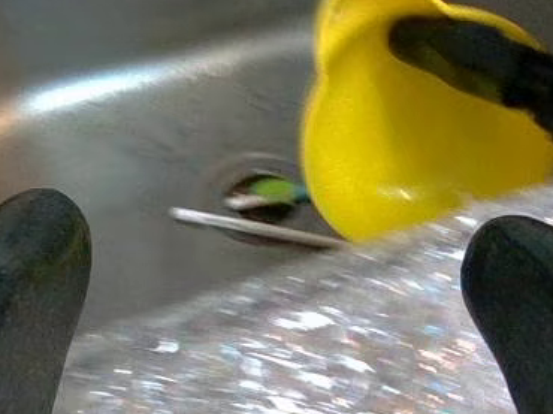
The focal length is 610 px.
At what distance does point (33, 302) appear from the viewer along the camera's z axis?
2.97 inches

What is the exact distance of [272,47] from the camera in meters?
0.496

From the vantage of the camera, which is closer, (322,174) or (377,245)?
(377,245)

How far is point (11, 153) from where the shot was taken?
38.9 centimetres

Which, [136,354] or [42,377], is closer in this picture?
[42,377]

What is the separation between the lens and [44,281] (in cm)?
7.9

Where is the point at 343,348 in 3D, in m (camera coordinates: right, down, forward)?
(0.014, 0.031, 0.135)

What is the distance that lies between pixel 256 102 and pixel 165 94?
7.1 cm

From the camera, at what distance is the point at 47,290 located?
0.080 metres

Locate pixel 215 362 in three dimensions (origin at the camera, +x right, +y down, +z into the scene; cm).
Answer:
(-1.3, 3.4, 13.0)

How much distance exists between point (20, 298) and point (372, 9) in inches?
8.13

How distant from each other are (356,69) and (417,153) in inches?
1.97

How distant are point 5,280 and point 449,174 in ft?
0.777

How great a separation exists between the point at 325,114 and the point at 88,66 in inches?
9.44

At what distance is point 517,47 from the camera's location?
0.229 meters

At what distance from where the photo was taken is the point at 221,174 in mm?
420

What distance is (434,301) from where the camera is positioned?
145 millimetres

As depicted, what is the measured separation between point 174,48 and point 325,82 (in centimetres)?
23.8

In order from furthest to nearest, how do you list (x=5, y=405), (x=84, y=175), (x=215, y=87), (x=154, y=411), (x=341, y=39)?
1. (x=215, y=87)
2. (x=84, y=175)
3. (x=341, y=39)
4. (x=154, y=411)
5. (x=5, y=405)

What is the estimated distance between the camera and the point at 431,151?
0.912 ft

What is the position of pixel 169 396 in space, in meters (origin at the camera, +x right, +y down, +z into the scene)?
(-0.023, 0.040, 0.124)

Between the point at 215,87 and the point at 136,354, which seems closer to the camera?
the point at 136,354

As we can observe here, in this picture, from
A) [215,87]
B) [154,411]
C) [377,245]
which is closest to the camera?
[154,411]
